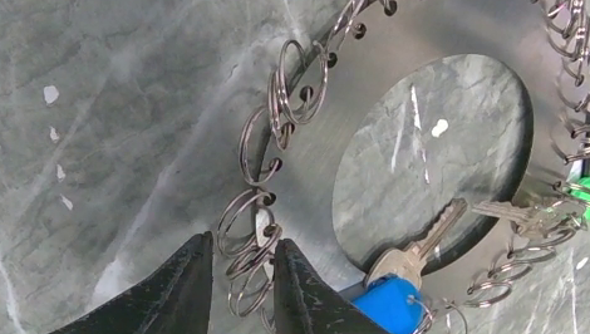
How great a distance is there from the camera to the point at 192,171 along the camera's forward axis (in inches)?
6.04

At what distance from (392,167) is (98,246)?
0.101 metres

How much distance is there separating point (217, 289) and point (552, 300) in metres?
0.193

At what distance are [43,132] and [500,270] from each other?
18.9 centimetres

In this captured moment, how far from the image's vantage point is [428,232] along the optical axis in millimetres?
213

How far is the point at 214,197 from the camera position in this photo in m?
0.160

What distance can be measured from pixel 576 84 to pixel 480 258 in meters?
0.076

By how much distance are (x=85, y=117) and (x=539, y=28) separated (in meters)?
0.148

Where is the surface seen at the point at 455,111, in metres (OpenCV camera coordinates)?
(0.056, -0.019, 0.195)

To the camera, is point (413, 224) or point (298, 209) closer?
point (298, 209)

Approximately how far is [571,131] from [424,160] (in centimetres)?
6.5

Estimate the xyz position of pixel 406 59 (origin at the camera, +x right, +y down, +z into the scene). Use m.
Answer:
(0.034, -0.033, 0.169)

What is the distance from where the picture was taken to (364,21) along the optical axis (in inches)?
6.14

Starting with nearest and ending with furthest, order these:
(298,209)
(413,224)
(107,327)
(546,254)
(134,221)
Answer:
1. (107,327)
2. (134,221)
3. (298,209)
4. (413,224)
5. (546,254)

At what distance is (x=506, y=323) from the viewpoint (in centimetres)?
26.9

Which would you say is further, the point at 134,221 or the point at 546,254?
the point at 546,254

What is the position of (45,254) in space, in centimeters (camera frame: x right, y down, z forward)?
(-6.7, 2.4, 14.1)

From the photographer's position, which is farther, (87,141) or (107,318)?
(87,141)

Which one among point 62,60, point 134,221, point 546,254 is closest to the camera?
point 62,60

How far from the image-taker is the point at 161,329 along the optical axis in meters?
0.082

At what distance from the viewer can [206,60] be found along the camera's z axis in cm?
14.3

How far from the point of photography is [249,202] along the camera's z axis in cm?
16.4

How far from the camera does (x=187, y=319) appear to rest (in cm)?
10.3
